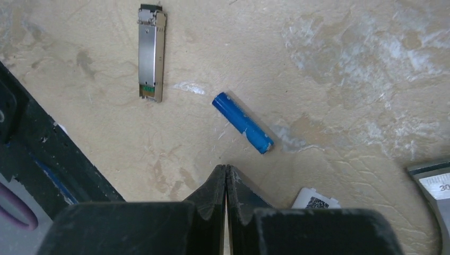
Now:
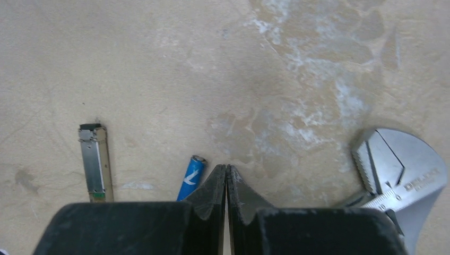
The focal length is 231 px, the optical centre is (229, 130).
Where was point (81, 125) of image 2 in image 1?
[142, 5]
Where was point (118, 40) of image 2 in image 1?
out of view
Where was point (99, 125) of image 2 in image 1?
[160, 9]
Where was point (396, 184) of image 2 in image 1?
out of view
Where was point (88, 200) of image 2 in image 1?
[138, 94]
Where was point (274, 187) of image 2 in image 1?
[347, 122]
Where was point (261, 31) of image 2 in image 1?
out of view
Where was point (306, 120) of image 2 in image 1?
[424, 39]
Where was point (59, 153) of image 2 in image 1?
[117, 39]
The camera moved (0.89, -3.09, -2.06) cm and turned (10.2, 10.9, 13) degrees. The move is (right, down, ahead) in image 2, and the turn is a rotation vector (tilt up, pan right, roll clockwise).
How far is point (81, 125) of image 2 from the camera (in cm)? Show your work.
Match in image 1: (142, 5)
Lens distortion: small
Corrected for the turn = (142, 5) rotated by (-10.2, -10.9, -13) degrees = (73, 72)
Shift in y = 72 - 125 = -53 px
Pixels from centre = 72 - 130 = -58 px
Depth = (focal length * move down - pixels from centre * move ahead) / shift = (231 * (-3.09) - (-58) * (-2.06)) / (-53) = (-713.79 - 119.48) / (-53) = -833.27 / (-53) = 15.7 cm
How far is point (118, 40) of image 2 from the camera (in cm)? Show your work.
Match in image 1: out of view, so can't triangulate
Depth by eye ≈ 15.2 cm
